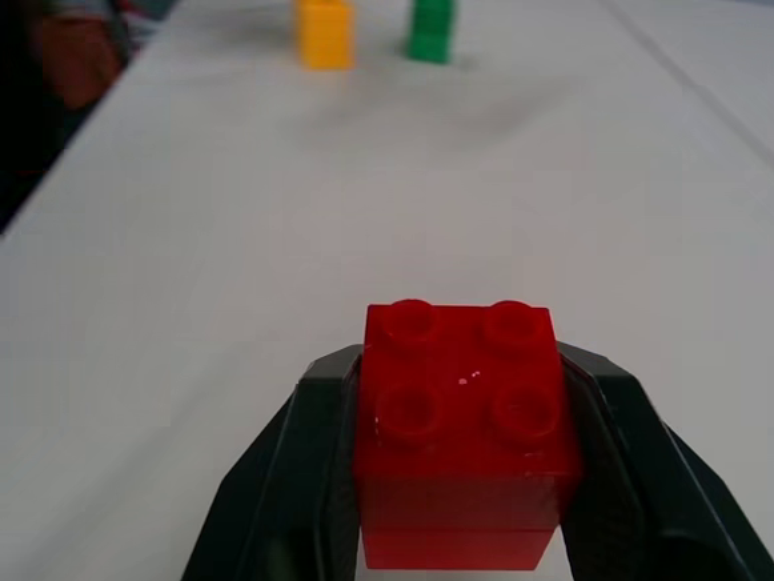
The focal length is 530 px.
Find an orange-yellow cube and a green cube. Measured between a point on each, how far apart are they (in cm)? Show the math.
Orange-yellow cube: pixel (327, 31), depth ≈ 31.0 cm
Green cube: pixel (429, 28), depth ≈ 34.1 cm
Gap in the image plane ≈ 6.4 cm
Depth gap = 34.1 - 31.0 = 3.1 cm
Distance = √(gap in the image plane² + depth gap²) = √(6.4² + 3.1²) = 7.1 cm
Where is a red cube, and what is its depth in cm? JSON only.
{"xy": [458, 425], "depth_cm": 7.5}
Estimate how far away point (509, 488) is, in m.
0.072
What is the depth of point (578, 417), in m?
0.074
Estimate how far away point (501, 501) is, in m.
0.076
